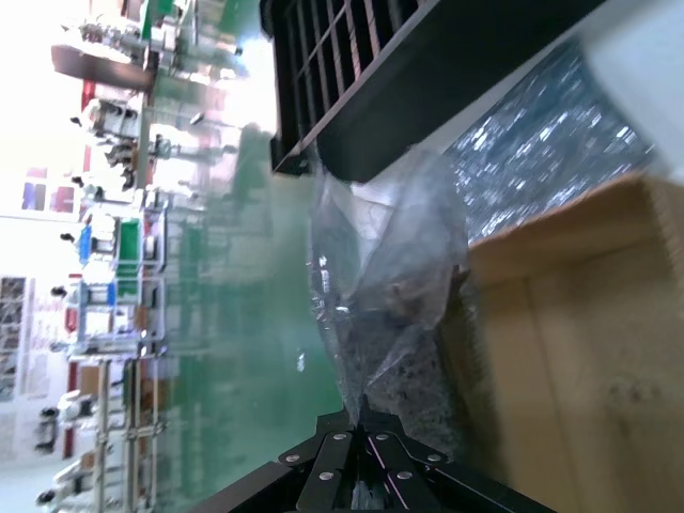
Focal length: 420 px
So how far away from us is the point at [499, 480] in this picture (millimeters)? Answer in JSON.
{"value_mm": 448}
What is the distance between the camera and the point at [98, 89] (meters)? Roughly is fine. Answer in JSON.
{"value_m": 6.64}
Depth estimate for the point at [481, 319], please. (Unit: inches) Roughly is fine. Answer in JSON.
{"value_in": 19}
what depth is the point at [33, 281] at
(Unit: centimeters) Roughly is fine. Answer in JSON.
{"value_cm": 618}
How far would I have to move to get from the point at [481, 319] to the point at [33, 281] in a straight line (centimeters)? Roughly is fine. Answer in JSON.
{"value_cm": 740}
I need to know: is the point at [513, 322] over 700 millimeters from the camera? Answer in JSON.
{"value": false}
